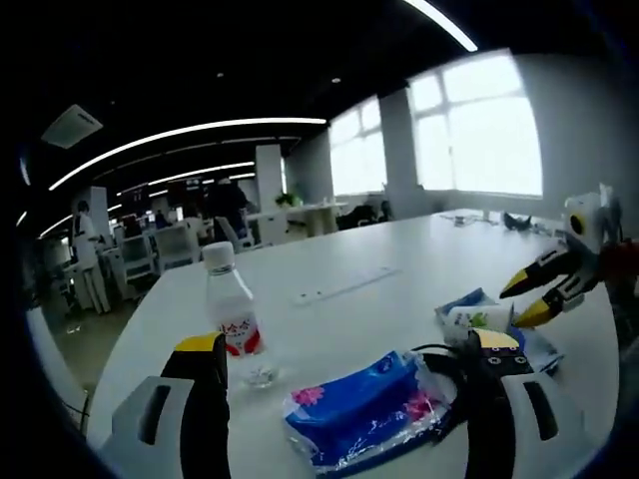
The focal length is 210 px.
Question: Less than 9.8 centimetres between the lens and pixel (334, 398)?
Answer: Nope

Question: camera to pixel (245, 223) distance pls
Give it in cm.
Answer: 249.5

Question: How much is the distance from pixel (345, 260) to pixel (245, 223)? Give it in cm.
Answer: 224.7

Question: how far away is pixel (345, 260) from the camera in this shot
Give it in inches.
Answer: 25.6

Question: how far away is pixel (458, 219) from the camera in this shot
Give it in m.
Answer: 1.142

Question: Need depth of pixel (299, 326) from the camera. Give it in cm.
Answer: 33.6

